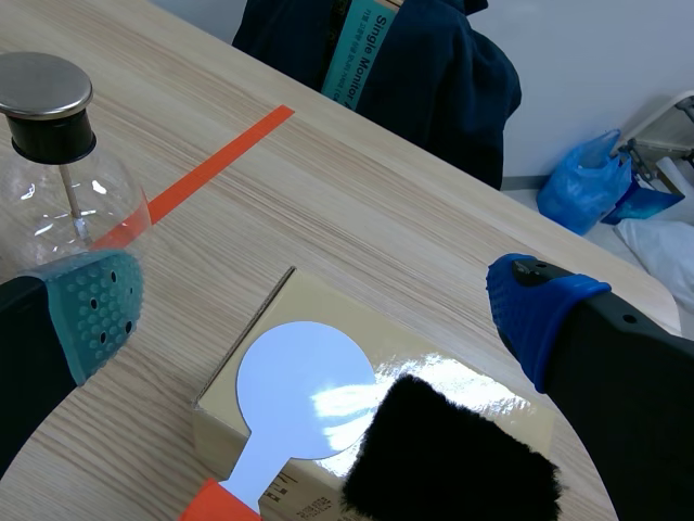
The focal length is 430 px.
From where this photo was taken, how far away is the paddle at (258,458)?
About 18.4 cm.
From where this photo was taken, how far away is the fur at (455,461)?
About 20.0 cm.
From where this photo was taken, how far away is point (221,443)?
About 20.7 cm.
